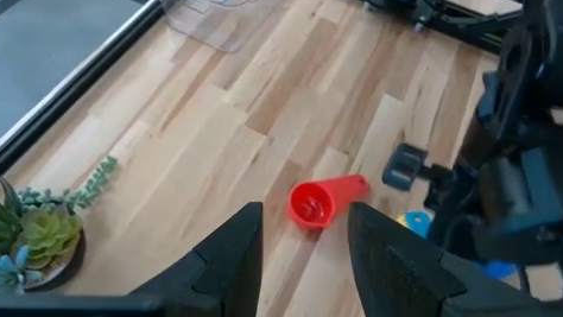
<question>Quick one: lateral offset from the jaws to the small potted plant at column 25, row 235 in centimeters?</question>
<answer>left: 26.7</answer>
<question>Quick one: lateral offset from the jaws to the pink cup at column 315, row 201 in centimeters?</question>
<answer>right: 4.1</answer>
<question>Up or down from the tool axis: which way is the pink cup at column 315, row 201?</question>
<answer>down</answer>
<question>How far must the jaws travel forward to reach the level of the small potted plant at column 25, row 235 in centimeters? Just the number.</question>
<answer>23.9</answer>
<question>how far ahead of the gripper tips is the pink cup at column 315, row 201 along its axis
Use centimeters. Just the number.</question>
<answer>36.7</answer>
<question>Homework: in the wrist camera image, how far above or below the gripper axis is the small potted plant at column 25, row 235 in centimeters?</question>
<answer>down: 15.6</answer>
